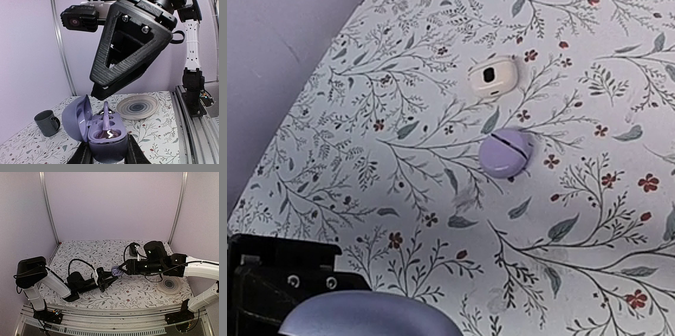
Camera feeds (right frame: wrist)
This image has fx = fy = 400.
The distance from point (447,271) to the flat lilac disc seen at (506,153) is 0.12 m.
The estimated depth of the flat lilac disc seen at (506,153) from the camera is 0.37 m.
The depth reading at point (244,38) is 0.62 m.
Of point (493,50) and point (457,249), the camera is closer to point (457,249).
